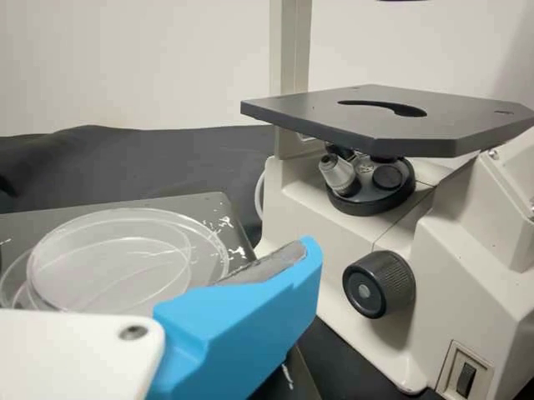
Distance of the black knob at (379,282) from the lens in mm?

It's 246 mm away.

Width across the black knob at (379,282), please. [mm]

Somewhere near 49 mm.

